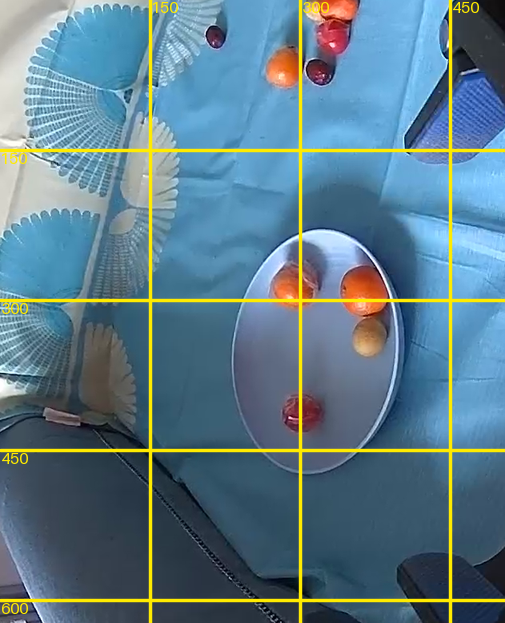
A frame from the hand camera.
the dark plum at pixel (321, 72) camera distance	0.518 m
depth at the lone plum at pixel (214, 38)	0.668 m
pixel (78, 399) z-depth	0.831 m
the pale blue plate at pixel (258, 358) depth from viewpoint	0.548 m
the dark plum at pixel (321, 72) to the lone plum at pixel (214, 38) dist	0.215 m
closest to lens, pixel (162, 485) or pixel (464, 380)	pixel (464, 380)
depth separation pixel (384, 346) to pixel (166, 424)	0.258 m
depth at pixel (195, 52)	0.720 m
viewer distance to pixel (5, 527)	0.703 m
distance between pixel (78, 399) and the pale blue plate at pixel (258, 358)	0.390 m
